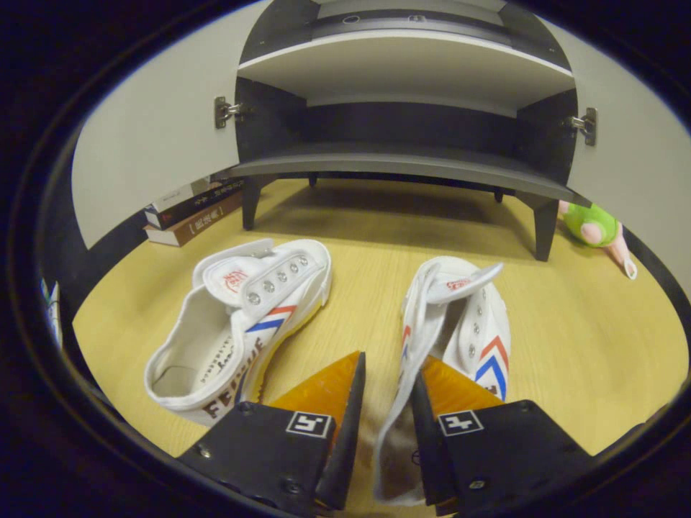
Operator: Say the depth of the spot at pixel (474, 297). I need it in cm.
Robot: 13.1 centimeters
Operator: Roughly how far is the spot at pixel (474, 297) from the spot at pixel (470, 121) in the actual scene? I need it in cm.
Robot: 45.5 centimeters
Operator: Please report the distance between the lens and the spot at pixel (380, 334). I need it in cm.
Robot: 18.9 centimeters
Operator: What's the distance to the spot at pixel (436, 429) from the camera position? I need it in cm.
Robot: 5.8 centimeters
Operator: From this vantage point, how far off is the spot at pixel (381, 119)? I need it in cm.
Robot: 41.3 centimeters
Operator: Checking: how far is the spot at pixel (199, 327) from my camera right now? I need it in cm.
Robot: 14.3 centimeters
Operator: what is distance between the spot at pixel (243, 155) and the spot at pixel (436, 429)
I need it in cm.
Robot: 40.9 centimeters
